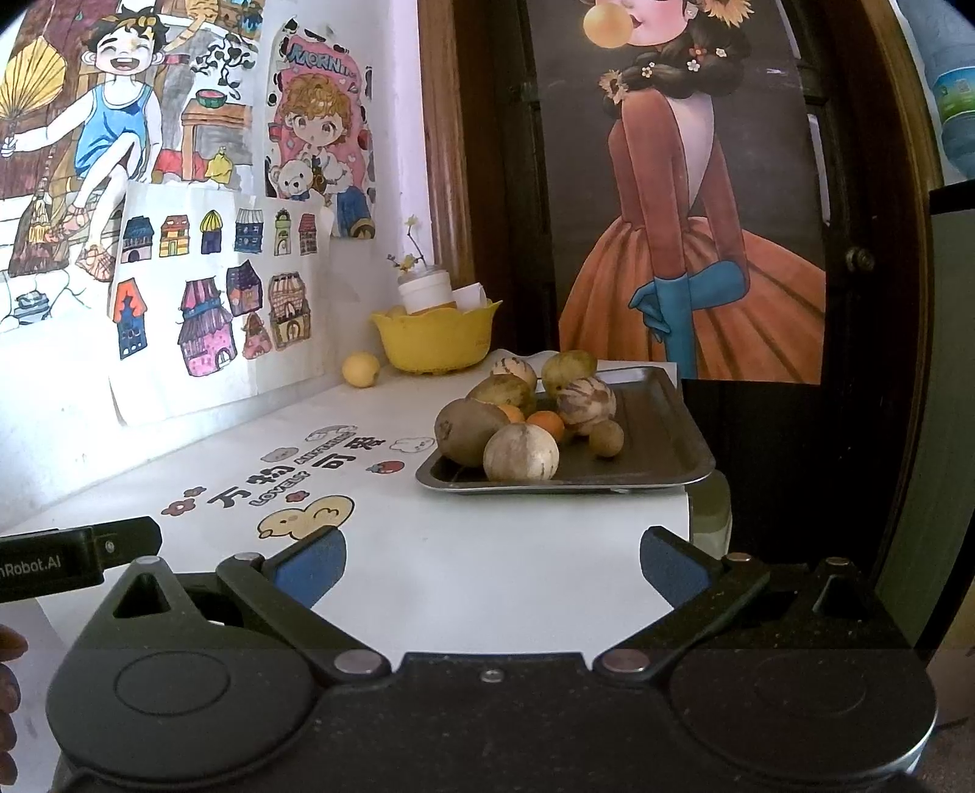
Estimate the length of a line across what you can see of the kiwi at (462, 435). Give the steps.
Real size ≈ 5.0 cm
Edges: (448, 458), (484, 402)
Apparent size = √((484 - 448)² + (458 - 402)²) = 67 px
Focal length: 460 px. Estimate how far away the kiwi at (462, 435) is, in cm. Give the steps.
Distance from the camera = focal length × real size / apparent size = 460 × 5.0 / 67 = 34.3 cm
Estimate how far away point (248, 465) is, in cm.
38.4
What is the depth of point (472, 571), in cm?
22.4
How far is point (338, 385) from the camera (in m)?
0.680
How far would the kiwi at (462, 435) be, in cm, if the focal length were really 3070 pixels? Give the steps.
Distance from the camera = focal length × real size / apparent size = 3070 × 5.0 / 67 = 229.1 cm
